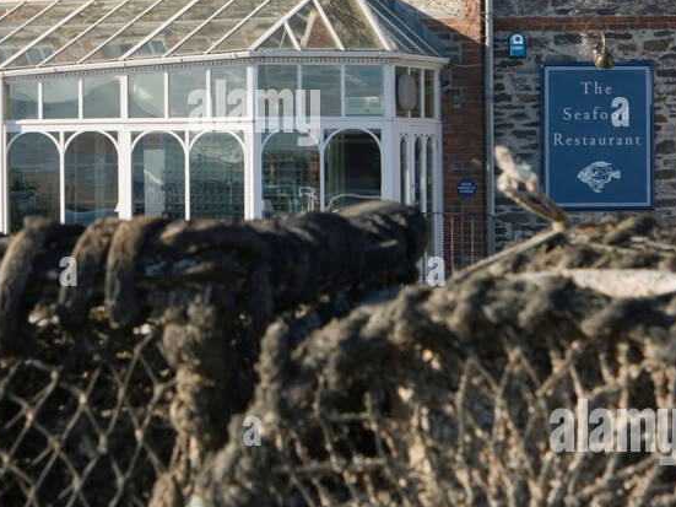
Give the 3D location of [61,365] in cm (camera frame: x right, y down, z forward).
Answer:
(-57, 23, 385)

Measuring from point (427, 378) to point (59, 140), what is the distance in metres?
17.7

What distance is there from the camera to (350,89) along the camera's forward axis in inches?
797

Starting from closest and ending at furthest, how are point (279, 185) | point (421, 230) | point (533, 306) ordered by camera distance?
point (533, 306), point (421, 230), point (279, 185)

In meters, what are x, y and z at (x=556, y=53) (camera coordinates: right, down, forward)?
(2.56, -2.34, 21.76)

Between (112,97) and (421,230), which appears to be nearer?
(421,230)

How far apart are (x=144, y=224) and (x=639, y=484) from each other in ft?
3.61

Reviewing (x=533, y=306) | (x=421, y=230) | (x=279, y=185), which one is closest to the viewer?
(x=533, y=306)

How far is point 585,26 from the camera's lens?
2170 cm

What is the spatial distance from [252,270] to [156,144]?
55.3 ft

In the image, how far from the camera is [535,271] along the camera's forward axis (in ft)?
13.5

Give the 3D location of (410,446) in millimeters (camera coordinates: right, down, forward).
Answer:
(140, 375, 3642)

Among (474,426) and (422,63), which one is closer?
(474,426)

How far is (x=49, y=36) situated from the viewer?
2154cm

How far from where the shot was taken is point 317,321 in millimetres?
4377

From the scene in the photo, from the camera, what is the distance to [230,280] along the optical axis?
3801 mm

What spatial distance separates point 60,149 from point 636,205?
6705 millimetres

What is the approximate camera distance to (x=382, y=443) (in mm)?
3671

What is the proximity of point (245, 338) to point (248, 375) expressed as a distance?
0.08 meters

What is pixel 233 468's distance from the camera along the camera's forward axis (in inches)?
144

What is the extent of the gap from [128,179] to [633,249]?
648 inches

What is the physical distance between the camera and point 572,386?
3.57m

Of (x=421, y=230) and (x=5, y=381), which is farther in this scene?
(x=421, y=230)
